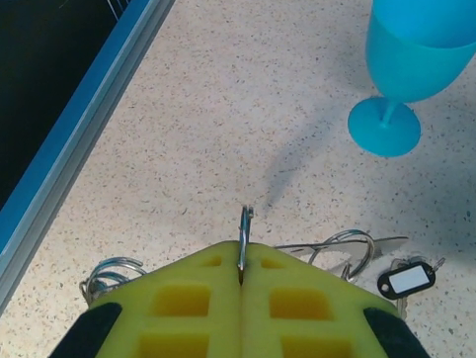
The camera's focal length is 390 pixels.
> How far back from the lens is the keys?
about 0.328 meters
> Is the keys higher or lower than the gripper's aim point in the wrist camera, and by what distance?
0.196 meters down
